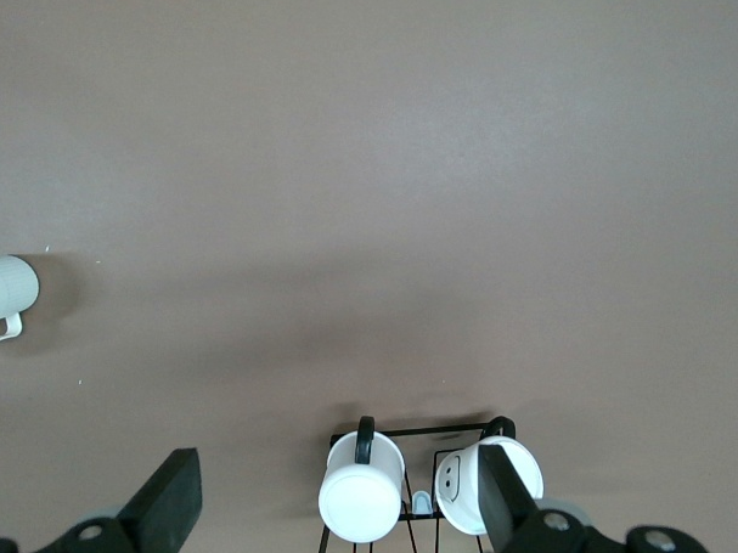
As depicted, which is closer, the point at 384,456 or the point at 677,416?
the point at 384,456

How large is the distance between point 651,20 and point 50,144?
725 mm

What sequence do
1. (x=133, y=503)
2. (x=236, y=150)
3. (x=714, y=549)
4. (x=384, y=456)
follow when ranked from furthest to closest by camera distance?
(x=714, y=549)
(x=236, y=150)
(x=384, y=456)
(x=133, y=503)

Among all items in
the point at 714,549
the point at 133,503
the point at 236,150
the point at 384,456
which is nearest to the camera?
the point at 133,503

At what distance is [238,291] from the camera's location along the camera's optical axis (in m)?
0.608

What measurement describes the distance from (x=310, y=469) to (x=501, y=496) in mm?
584

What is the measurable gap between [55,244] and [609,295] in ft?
2.338

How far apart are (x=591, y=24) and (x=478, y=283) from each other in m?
0.320

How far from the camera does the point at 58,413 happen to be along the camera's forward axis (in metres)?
0.656

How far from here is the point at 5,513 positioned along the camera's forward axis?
0.690 meters

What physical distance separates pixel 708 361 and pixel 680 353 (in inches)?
1.49

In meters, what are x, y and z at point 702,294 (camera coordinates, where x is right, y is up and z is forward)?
(0.413, -0.023, 0.575)

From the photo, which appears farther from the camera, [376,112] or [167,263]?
[167,263]

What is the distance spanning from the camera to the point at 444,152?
22.13 inches

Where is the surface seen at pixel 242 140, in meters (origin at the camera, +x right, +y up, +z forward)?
(-0.153, 0.165, 0.572)

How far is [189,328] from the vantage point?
62.2 centimetres

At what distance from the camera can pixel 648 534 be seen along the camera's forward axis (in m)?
0.096

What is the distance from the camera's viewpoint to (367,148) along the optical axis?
566mm

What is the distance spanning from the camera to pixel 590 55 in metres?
0.532

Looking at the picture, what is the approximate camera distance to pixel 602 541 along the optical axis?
0.104 metres

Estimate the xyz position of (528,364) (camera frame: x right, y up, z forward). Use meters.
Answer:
(0.206, -0.113, 0.604)

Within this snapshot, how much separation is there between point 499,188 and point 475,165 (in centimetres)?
3.9
